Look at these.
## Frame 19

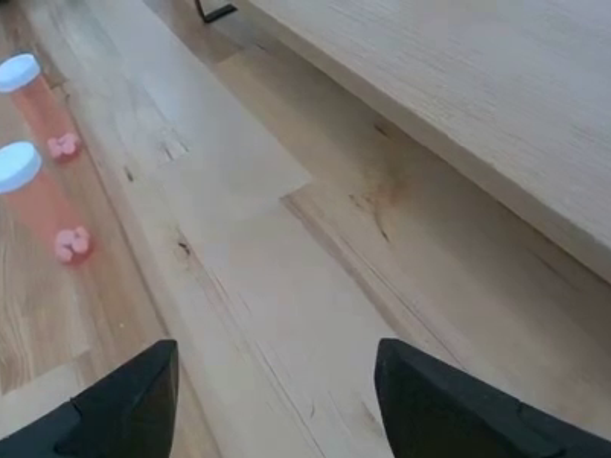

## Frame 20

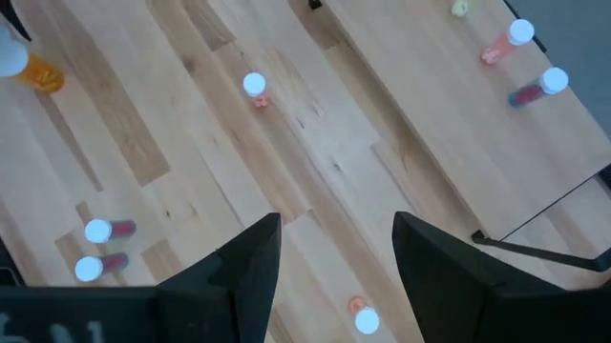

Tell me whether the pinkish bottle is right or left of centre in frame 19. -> Left.
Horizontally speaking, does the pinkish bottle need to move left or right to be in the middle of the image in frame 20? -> Left.
